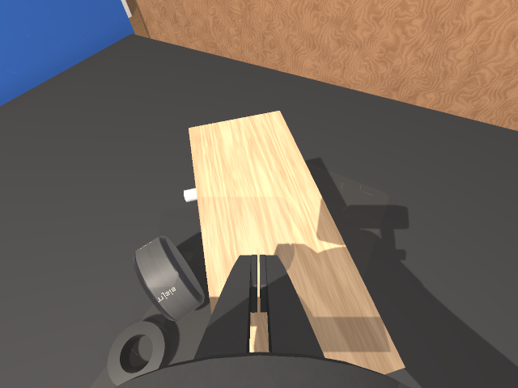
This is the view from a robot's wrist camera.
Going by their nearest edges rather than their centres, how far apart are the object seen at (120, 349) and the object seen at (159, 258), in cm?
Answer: 1.8
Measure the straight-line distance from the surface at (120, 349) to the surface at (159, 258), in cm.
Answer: 10.8
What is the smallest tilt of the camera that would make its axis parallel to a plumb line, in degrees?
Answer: 34
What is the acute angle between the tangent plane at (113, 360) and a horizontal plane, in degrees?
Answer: 0
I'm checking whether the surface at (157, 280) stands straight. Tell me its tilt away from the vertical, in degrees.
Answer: 70
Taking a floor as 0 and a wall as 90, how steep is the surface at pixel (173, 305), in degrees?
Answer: 58
